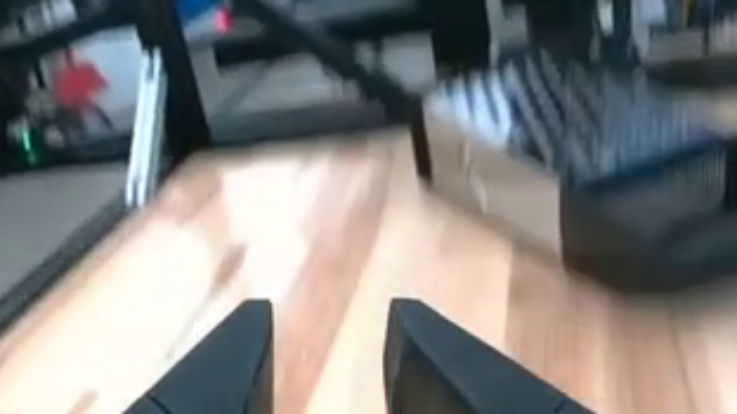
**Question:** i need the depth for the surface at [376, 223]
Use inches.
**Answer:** 21.4 in or so.

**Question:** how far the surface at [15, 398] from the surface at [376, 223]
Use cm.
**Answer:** About 26.3 cm, straight-line.

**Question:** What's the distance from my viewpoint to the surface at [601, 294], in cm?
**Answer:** 41.5 cm, roughly.

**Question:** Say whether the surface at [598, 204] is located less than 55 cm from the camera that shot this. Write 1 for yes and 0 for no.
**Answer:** 1

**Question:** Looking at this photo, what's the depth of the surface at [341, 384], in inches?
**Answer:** Its depth is about 14.9 in.

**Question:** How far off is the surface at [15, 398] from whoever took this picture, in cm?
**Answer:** It's roughly 41.1 cm from the lens.

